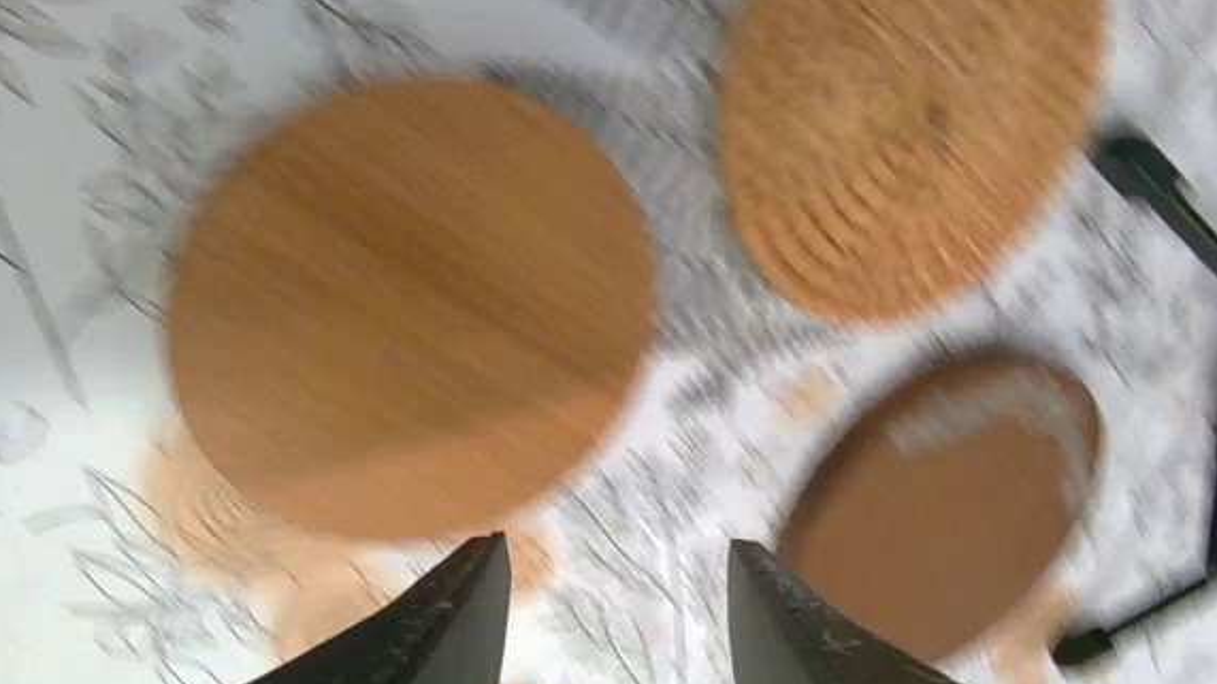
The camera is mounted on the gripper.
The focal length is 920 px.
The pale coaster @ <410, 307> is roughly 8.8 cm across.
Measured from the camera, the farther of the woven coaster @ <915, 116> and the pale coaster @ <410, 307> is the woven coaster.
